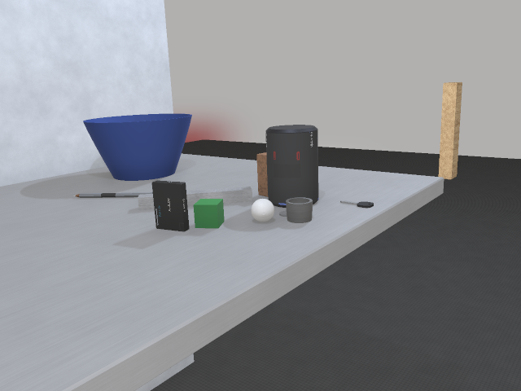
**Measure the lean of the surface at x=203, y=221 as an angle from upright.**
0°

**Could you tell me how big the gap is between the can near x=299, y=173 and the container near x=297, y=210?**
0.036 m

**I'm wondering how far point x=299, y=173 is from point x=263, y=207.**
0.090 m

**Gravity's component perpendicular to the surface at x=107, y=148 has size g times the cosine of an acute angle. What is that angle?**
69°

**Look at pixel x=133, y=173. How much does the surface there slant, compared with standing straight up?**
23°

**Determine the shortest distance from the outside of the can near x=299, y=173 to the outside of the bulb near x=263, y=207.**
0.036 m

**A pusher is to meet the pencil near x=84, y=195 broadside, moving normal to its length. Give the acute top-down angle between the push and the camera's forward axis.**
6°

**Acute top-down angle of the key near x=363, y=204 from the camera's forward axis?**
52°

